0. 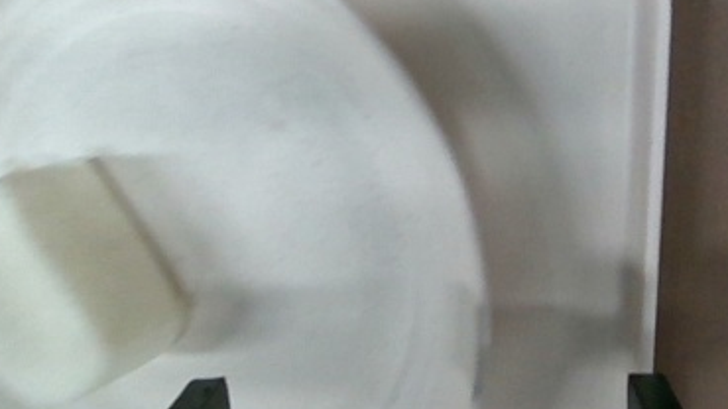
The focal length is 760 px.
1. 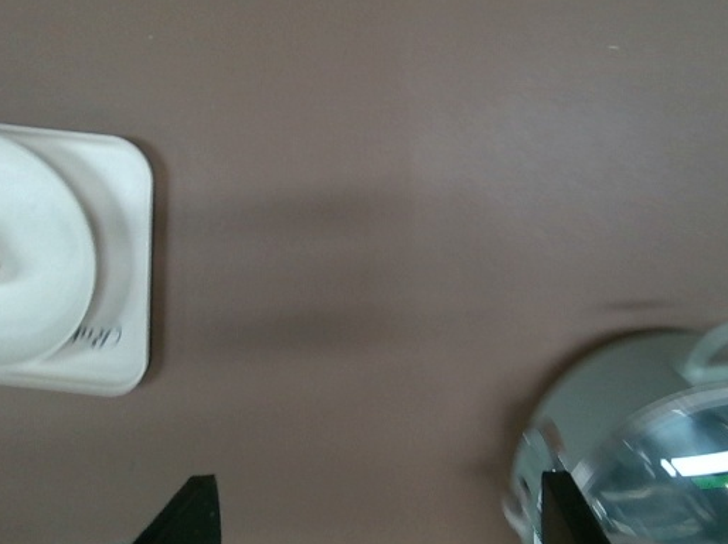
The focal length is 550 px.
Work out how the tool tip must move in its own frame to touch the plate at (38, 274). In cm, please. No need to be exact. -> left: 31 cm, up: 3 cm and forward: 31 cm
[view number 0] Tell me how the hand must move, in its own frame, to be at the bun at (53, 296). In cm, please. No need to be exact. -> left: 10 cm, up: 1 cm and forward: 3 cm
